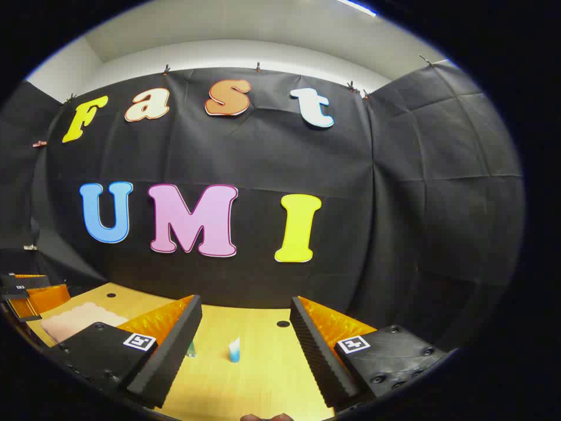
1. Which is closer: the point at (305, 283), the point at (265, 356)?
the point at (265, 356)
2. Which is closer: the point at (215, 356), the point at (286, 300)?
the point at (215, 356)
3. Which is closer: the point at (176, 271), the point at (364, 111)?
the point at (176, 271)
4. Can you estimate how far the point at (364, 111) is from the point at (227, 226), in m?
around 0.963 m
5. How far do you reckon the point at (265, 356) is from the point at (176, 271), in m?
around 0.535 m
